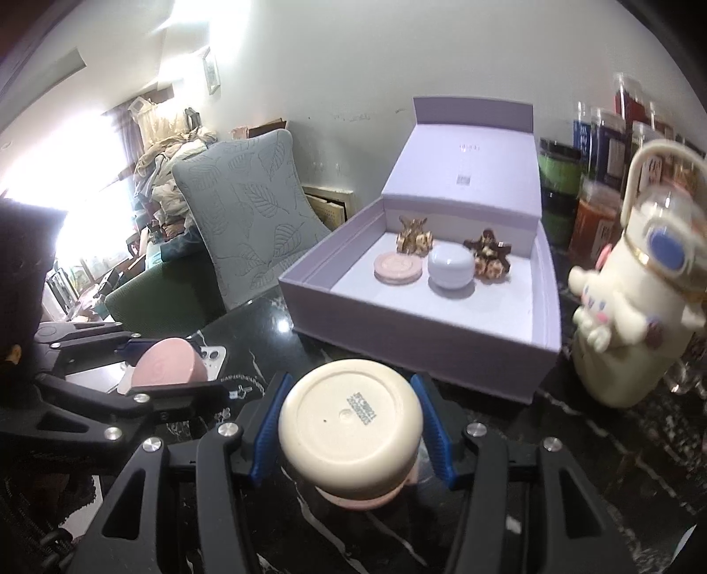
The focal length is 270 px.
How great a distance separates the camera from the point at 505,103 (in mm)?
312

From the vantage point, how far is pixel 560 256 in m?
0.302

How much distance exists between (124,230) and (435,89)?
3.290 meters

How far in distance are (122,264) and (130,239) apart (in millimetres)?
288

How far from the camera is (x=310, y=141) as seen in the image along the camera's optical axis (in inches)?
35.52

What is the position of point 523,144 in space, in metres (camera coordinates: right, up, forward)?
(0.278, 0.262, 0.316)

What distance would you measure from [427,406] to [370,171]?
81.0 cm

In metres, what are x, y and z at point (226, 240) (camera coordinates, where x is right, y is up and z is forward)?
(-0.377, 0.196, 0.741)

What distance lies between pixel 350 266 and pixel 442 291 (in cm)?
11.5

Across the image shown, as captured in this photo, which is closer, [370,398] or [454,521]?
[370,398]

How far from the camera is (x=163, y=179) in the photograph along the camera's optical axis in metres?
1.607

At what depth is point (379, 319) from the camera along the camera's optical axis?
0.191m

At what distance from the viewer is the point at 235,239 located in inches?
29.73

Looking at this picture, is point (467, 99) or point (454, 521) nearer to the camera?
point (454, 521)

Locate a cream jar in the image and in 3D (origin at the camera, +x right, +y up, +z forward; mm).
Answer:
(351, 422), at (0, -39, 85)

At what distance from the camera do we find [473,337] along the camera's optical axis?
157 millimetres

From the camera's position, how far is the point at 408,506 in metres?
0.129

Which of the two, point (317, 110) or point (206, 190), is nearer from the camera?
point (206, 190)
